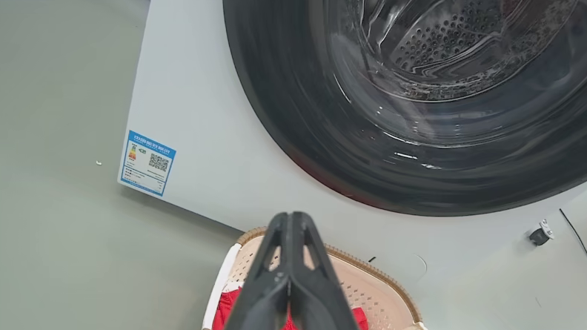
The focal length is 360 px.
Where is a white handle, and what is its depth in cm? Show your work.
Location: (235, 248)
Edge pixels: (204, 328), (235, 244)
Span in the image = √((235 - 204)² + (328 - 244)²) = 90 px
Actual span ≈ 10.6 cm
Distance = focal length · actual span / span in the image = 360 · 10.6 / 90 = 42.4 cm
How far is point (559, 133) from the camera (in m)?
0.419
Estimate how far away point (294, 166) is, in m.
0.510
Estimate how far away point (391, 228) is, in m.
0.571
